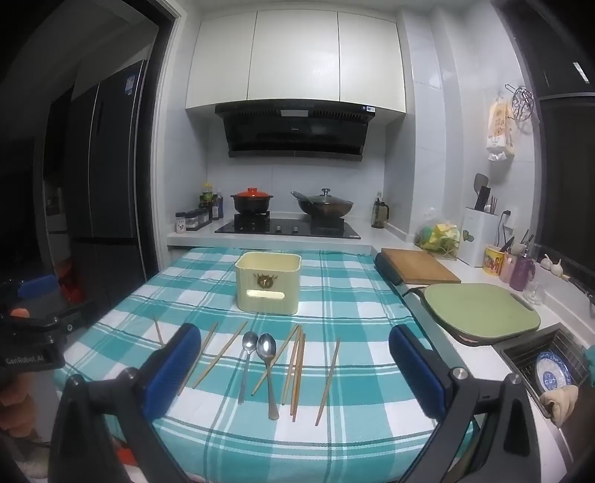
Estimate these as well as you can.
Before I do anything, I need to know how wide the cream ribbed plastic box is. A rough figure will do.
16 centimeters
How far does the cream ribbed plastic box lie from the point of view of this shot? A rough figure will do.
54 centimeters
